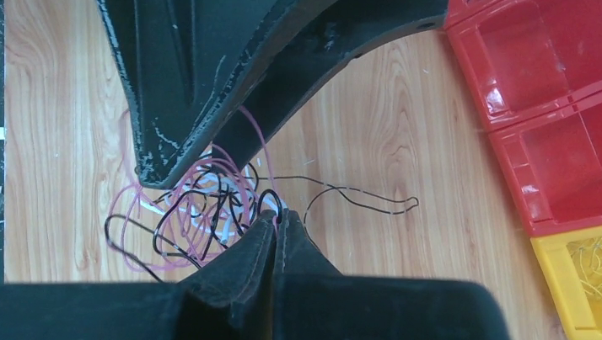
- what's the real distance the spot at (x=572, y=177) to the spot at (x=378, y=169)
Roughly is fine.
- Approx. 26cm
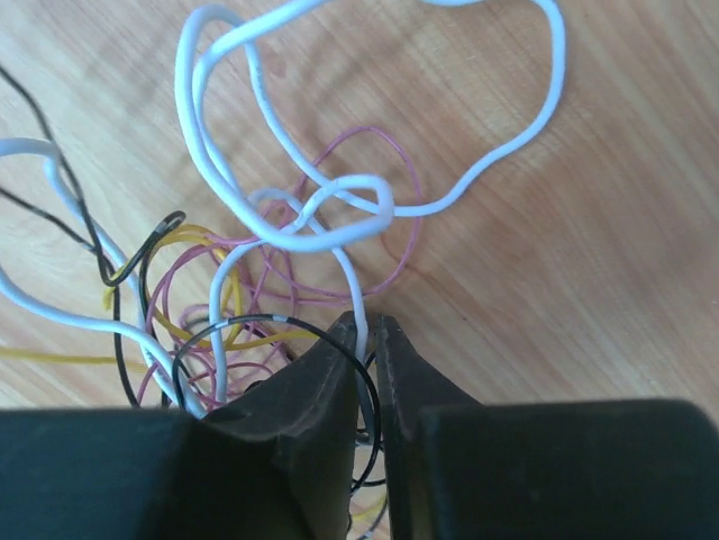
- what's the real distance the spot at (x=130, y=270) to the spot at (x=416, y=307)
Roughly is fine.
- Approx. 9cm
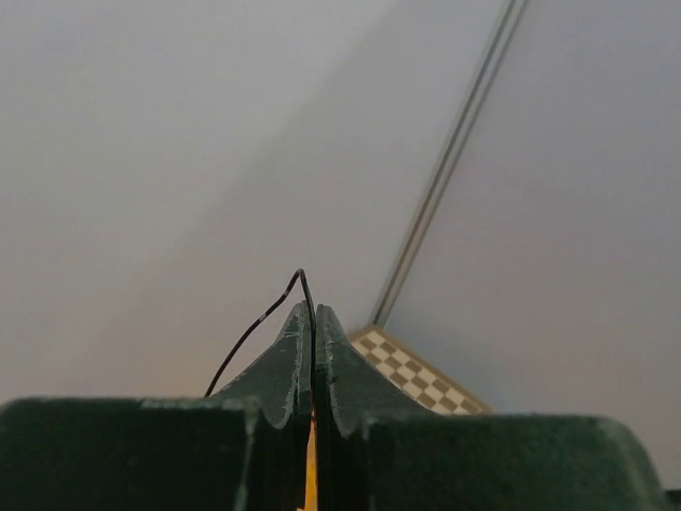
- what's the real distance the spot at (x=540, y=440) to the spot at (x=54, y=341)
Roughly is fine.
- Approx. 42cm
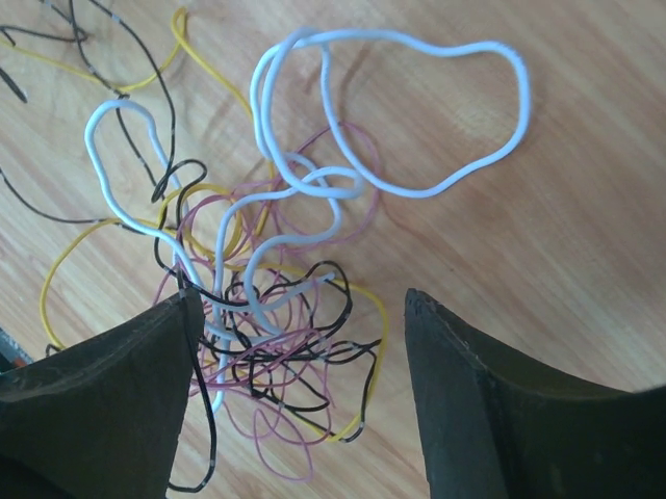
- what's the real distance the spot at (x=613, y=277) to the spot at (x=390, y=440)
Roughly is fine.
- Approx. 12cm
